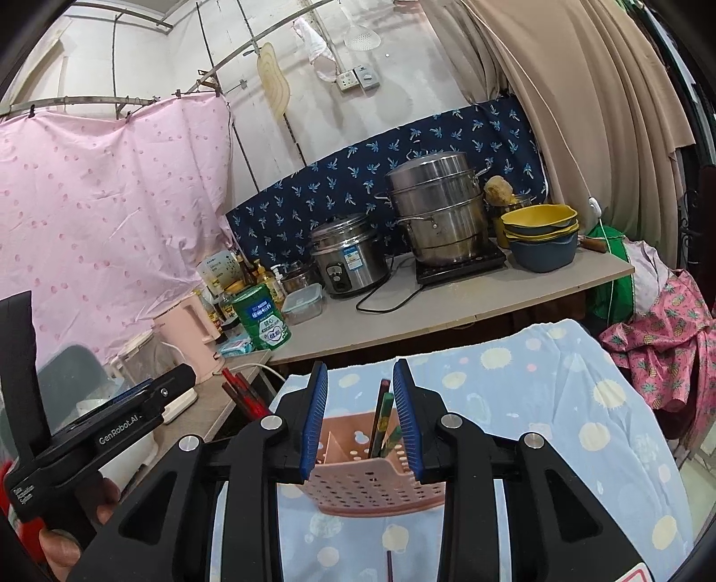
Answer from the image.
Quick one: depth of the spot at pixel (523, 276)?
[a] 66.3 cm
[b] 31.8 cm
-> [a]
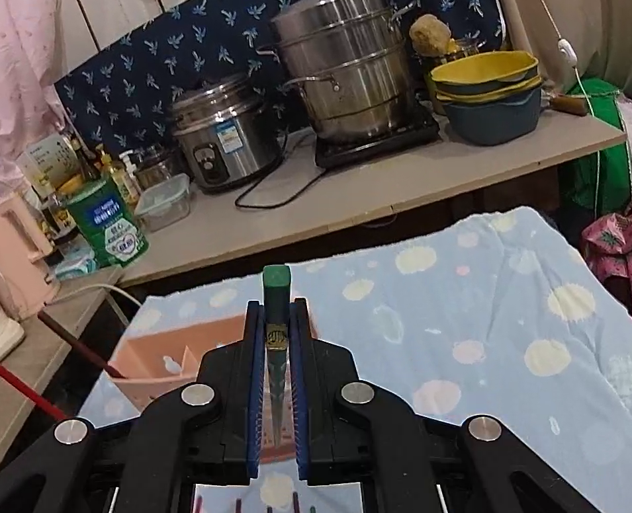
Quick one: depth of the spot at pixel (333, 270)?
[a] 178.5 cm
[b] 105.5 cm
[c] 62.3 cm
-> [c]
